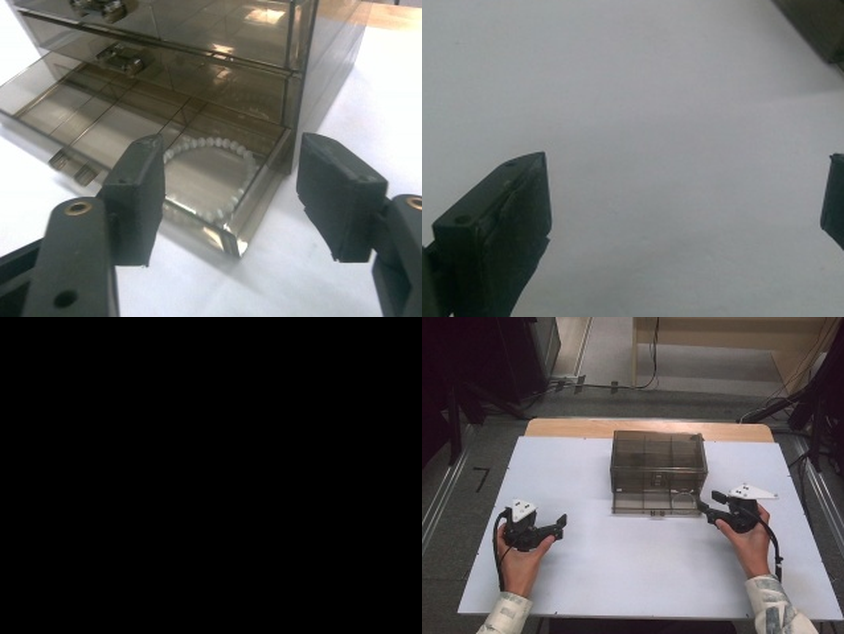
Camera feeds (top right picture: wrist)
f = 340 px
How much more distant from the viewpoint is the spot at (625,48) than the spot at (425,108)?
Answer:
3.5 centimeters.
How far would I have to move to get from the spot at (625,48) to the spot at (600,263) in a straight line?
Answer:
13.9 centimeters.
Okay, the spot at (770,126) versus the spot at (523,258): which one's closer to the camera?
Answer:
The spot at (523,258).
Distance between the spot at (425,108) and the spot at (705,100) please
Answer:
14.8 centimeters.
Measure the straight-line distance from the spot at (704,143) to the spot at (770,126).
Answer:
4.0 centimeters.
